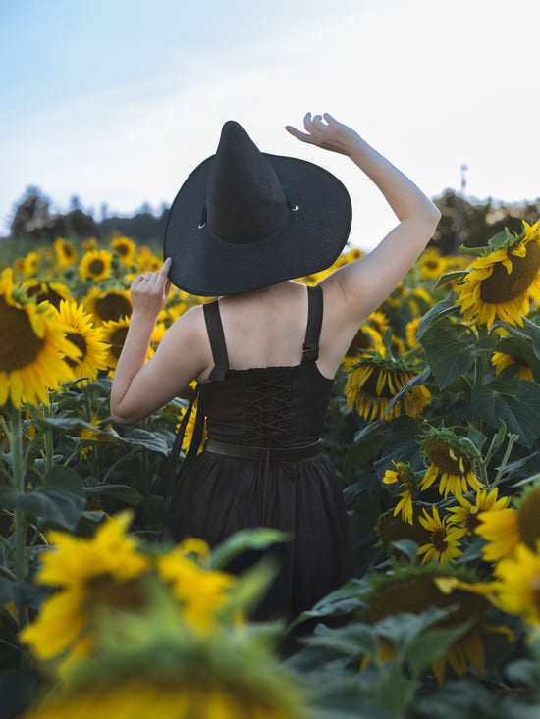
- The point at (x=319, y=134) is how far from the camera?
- 2.41 meters
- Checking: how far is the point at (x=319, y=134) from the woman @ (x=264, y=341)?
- 0.50 meters
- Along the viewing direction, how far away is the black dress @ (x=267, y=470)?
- 2.31 meters
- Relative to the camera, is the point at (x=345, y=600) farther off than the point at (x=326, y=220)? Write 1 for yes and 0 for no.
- 0
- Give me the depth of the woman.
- 2.27 meters
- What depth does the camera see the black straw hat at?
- 2.26 meters
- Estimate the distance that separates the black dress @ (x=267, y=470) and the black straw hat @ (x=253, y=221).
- 0.54 meters
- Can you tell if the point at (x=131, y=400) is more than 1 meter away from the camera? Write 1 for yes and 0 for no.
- 1
